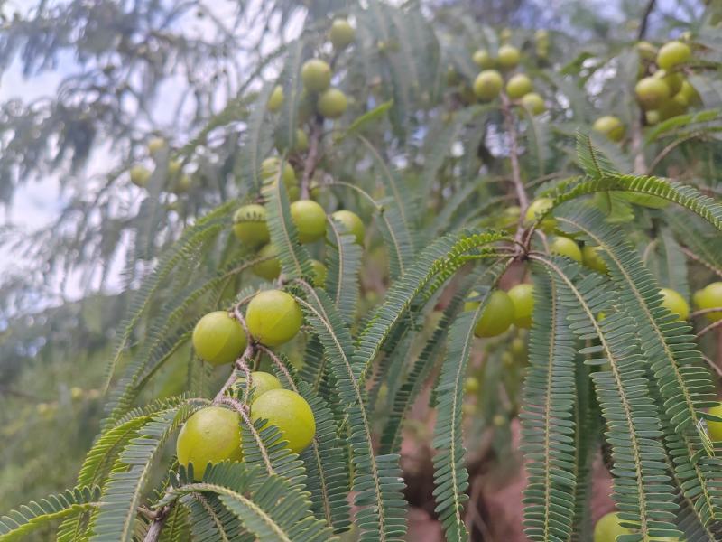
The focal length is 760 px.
Determine the physical width of the green fruit at (209, 439).
Answer:
approximately 2.5cm
